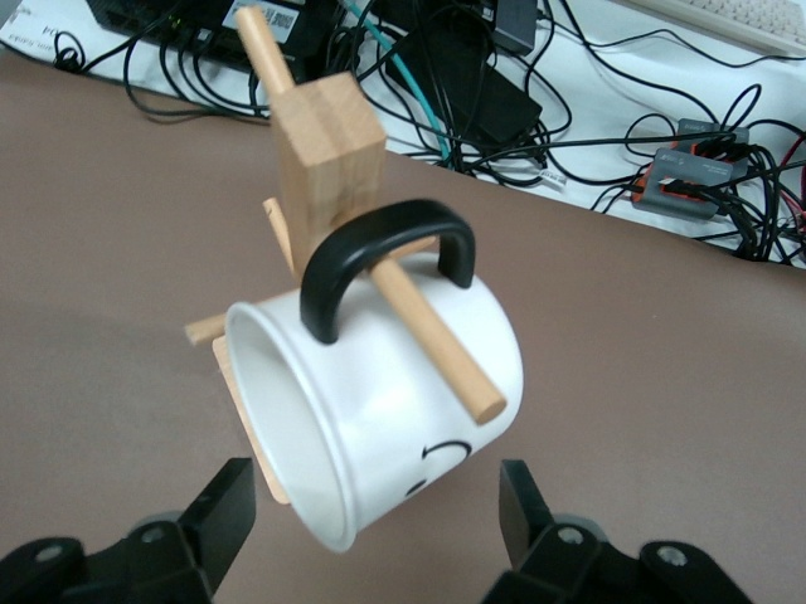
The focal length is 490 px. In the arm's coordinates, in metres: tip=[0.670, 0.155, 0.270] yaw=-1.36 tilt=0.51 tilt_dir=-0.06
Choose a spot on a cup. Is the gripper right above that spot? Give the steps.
Cup: pixel (378, 403)
Going straight down, the gripper lands at: (376, 491)
Error right in the picture ≈ -0.002 m
Error up in the picture ≈ 0.025 m
Picture right, in the arm's axes = (cos(yaw), sin(yaw)) = (cos(-1.36), sin(-1.36)) = (0.209, -0.978)
Picture up, in the arm's axes = (-sin(yaw), cos(yaw)) = (0.978, 0.209)
Move = error right × picture right + error up × picture up = -0.002 × (0.209, -0.978) + 0.025 × (0.978, 0.209) = (0.024, 0.007) m
New position = tip + move = (0.670, 0.155) + (0.024, 0.007) = (0.694, 0.162) m
Distance to move = √(0.024² + 0.007²) = 0.025 m
Lined up (within 0.02 m)? 0.025 ≥ 0.02, so no
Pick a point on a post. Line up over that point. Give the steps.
Post: pixel (328, 164)
Going straight down, the gripper lands at: (376, 491)
Error right in the picture ≈ -0.019 m
Error up in the picture ≈ 0.079 m
Picture right, in the arm's axes = (cos(yaw), sin(yaw)) = (cos(-1.36), sin(-1.36)) = (0.209, -0.978)
Picture up, in the arm's axes = (-sin(yaw), cos(yaw)) = (0.978, 0.209)
Move = error right × picture right + error up × picture up = -0.019 × (0.209, -0.978) + 0.079 × (0.978, 0.209) = (0.073, 0.035) m
New position = tip + move = (0.670, 0.155) + (0.073, 0.035) = (0.743, 0.190) m
Distance to move = √(0.073² + 0.035²) = 0.081 m
Lined up already (within 0.02 m)? 0.081 ≥ 0.02, so no
